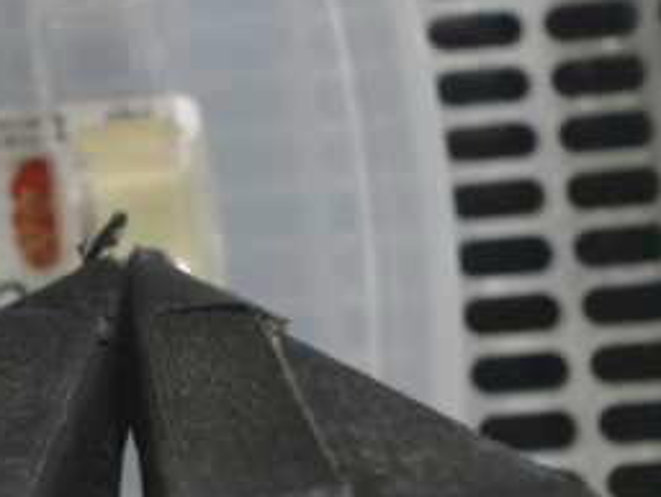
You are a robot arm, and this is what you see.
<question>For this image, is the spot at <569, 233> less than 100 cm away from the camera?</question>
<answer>Yes</answer>
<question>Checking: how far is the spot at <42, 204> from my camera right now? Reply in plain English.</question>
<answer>31.3 cm, roughly.</answer>
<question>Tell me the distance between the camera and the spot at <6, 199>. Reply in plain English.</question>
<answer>About 31.2 cm.</answer>
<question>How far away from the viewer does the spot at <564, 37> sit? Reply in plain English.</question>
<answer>Estimated at 42.9 cm.</answer>
